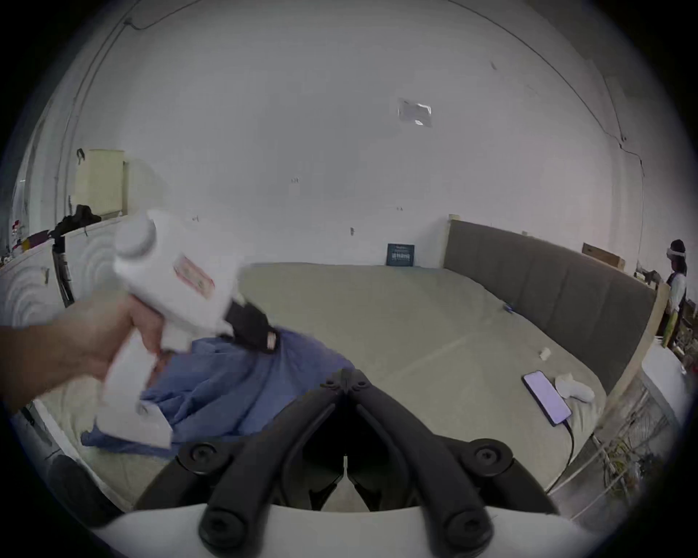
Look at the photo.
Prompt: Please tell me whether the spot at pixel (424,365) or the spot at pixel (376,217) is farther from the camera.
Response: spot at pixel (376,217)

Prompt: Please tell me whether the spot at pixel (420,312) or the spot at pixel (322,154) is farther from the camera.
Response: spot at pixel (322,154)

Prompt: What's the depth of the spot at pixel (451,212) in this frame? (in centimetres) Number only.
Response: 121

Prompt: Compute the depth of the spot at pixel (436,175) in camera coordinates. (in centimetres) Number only.
Response: 111

Prompt: Compute the depth of the spot at pixel (417,106) in camera coordinates. (in centimetres) Number only.
Response: 94

